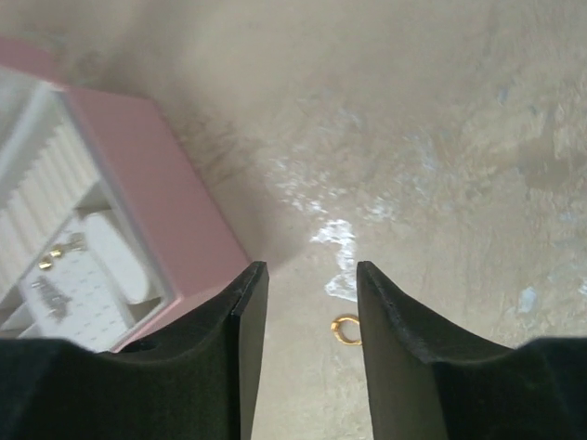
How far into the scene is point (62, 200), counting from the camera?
31.8 centimetres
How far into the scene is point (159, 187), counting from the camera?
29.2 centimetres
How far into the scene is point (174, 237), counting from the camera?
27.5 centimetres
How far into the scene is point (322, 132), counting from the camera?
27.5 centimetres
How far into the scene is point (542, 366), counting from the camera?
3.1 centimetres
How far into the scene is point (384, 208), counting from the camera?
25.9 centimetres
